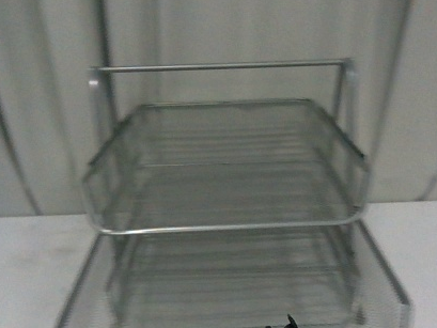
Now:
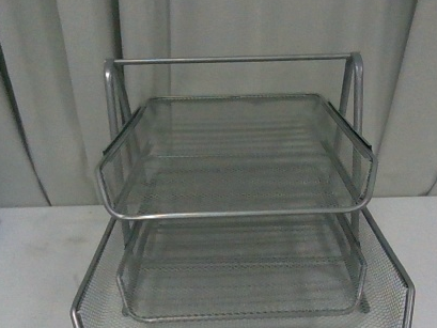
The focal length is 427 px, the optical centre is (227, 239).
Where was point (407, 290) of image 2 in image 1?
[403, 306]
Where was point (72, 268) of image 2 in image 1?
[60, 281]
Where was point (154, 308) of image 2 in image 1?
[144, 324]
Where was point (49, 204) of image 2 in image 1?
[37, 213]
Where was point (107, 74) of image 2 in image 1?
[93, 82]
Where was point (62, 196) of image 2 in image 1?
[50, 204]
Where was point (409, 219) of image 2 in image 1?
[405, 225]
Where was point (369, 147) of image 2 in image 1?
[362, 156]
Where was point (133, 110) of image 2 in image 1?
[121, 118]
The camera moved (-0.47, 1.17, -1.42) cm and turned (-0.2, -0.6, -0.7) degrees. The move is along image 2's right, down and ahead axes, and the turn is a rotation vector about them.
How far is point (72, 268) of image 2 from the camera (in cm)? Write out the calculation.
Same point in image 1: (60, 281)
Lens distortion: small
With the camera's turn undone = (60, 281) rotated by (0.2, 0.6, 0.7) degrees = (65, 277)
Shift in y = 277 - 268 = 9 px, too small to triangulate
Depth ≈ 59.2 cm
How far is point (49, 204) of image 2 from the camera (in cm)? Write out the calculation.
Same point in image 1: (37, 213)
Lens distortion: small
With the camera's turn undone = (37, 213) rotated by (0.2, 0.6, 0.7) degrees = (43, 209)
Shift in x = 43 - 49 = -6 px, too small to triangulate
Depth ≈ 75.6 cm
